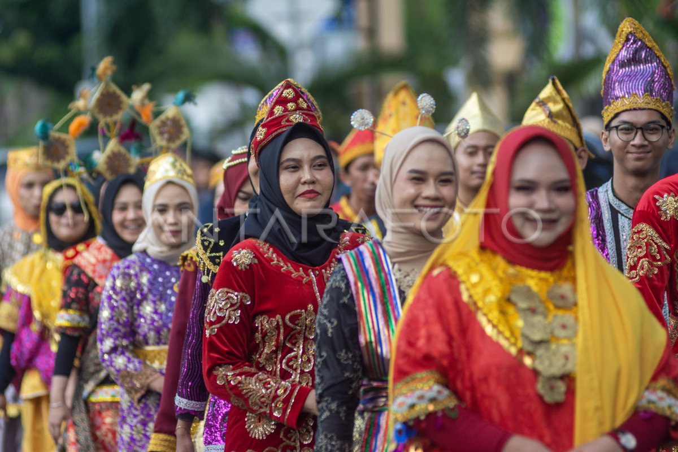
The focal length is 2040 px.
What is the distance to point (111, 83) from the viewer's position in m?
13.3

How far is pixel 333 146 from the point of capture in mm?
14203

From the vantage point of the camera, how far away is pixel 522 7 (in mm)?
26328

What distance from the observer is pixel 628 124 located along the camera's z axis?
9.23 metres

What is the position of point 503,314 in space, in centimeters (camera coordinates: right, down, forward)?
(46, 25, 570)

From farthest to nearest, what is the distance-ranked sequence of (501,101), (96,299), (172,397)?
(501,101) > (96,299) > (172,397)

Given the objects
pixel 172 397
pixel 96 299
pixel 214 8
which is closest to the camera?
pixel 172 397

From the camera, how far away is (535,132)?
5.75 meters

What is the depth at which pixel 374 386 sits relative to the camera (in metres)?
6.50

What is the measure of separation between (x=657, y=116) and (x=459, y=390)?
3.82 metres

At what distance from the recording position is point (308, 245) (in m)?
7.76

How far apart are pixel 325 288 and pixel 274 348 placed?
0.59 m

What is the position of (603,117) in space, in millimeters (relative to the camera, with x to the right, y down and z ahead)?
(1255, -516, 9687)

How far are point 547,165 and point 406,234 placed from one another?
897 millimetres

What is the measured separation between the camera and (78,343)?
11391mm

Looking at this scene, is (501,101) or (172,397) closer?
(172,397)

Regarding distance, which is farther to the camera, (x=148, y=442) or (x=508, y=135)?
(x=148, y=442)

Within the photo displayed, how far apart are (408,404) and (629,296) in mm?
763

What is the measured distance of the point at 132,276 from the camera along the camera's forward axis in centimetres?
1041

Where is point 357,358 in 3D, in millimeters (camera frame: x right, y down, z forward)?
(58, 416, 6418)

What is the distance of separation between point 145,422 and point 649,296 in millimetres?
3088

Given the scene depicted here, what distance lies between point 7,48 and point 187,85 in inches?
764

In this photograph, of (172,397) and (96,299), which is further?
(96,299)
